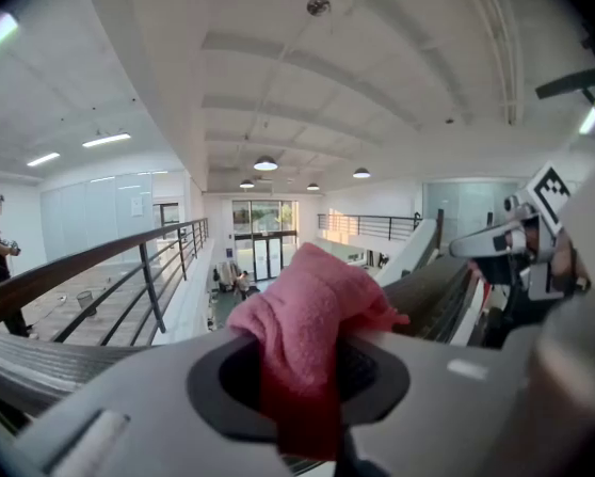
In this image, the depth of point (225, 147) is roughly 466 centimetres.
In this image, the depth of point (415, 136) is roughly 368 centimetres.
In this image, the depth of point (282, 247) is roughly 855 centimetres.
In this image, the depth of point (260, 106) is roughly 298 centimetres.
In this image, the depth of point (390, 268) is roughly 280 centimetres.
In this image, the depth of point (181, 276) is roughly 196 centimetres.
